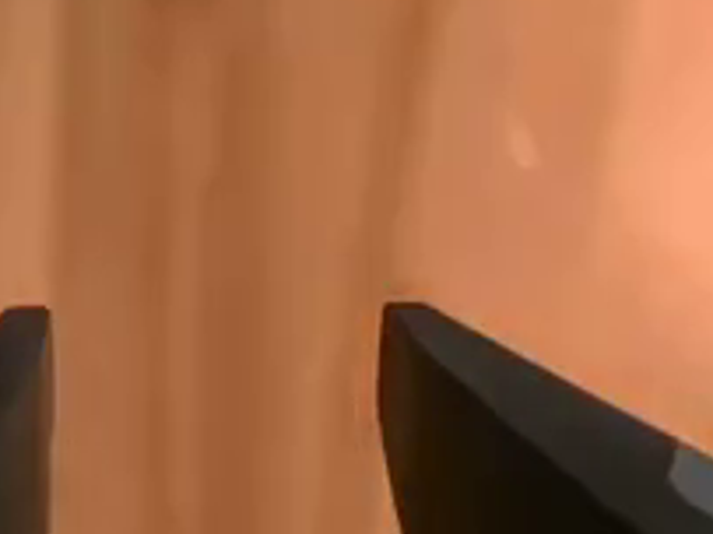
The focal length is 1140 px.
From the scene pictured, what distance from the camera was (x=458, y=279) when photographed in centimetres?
17.9

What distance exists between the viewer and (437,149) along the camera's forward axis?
0.170 m

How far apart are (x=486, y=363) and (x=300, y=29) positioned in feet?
0.241

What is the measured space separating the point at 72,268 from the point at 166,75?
0.029 meters

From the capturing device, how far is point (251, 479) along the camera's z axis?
0.172 m

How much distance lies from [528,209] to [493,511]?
0.326 ft

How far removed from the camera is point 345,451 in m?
0.178

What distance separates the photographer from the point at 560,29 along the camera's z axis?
17.4 centimetres

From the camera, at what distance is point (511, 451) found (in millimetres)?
83

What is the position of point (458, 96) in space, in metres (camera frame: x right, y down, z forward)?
(0.014, -0.025, 0.169)

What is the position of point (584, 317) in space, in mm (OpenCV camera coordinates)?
(34, 7, 192)

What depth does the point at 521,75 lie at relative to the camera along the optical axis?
0.568ft

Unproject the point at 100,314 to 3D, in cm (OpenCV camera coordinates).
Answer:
(-3.5, 0.7, 15.3)

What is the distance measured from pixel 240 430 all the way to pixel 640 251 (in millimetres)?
71

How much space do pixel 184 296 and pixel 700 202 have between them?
8.7 centimetres

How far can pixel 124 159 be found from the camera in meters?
0.149

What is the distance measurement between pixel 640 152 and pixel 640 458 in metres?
0.115

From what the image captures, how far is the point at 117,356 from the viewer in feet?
0.513
